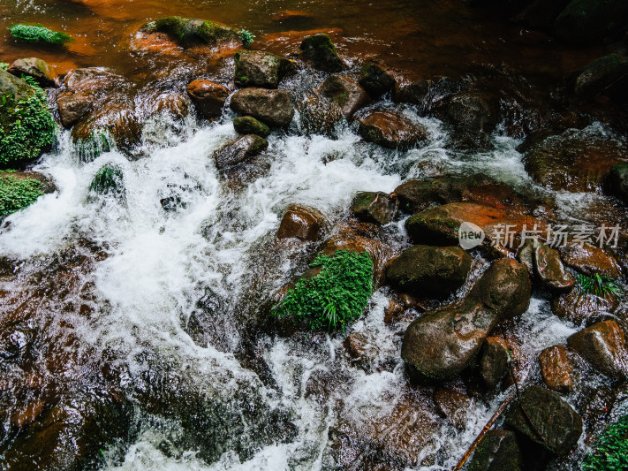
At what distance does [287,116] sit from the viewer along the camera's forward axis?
9154 millimetres

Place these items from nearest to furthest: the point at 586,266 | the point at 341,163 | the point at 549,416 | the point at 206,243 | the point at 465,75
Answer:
the point at 549,416 < the point at 586,266 < the point at 206,243 < the point at 341,163 < the point at 465,75

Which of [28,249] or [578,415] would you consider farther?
[28,249]

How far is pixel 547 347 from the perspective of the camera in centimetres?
513

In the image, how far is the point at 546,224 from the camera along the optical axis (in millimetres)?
6539

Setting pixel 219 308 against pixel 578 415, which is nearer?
pixel 578 415

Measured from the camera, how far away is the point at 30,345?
17.4 feet

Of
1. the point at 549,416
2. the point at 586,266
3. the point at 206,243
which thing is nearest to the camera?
the point at 549,416

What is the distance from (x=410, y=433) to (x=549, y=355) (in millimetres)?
2155

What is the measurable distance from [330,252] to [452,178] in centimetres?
309

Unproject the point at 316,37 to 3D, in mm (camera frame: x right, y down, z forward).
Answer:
(60, -5641, 10416)

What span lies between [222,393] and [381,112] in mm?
7415

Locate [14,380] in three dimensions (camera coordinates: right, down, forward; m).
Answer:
(-4.16, 2.01, 4.91)

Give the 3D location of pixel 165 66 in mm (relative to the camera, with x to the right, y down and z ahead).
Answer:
(-4422, -5012, 10690)

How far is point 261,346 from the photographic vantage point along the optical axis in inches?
221

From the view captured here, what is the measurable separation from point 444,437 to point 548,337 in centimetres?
212

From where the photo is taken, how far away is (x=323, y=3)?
48.4 feet

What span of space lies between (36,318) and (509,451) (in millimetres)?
6811

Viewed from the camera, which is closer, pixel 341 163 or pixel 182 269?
pixel 182 269

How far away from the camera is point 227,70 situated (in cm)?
1042

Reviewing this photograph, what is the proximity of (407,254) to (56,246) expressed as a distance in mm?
6483

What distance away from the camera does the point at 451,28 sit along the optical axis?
12.8 m

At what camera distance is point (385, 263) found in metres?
6.39
